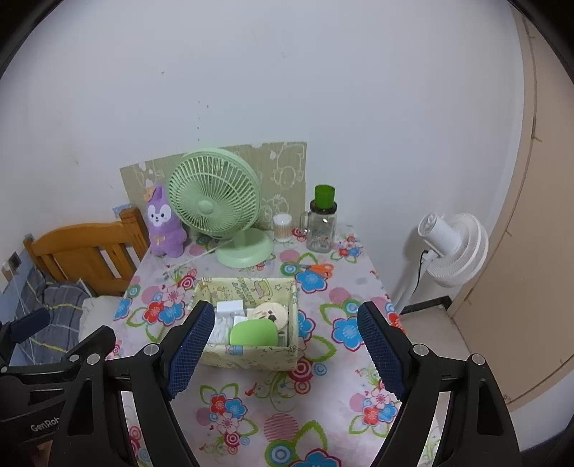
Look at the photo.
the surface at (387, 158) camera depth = 61.6 cm
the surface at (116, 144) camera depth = 48.5 cm
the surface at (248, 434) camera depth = 26.6 cm
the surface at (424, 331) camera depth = 112.0 cm
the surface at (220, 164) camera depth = 38.5 cm
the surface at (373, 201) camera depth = 71.3 cm
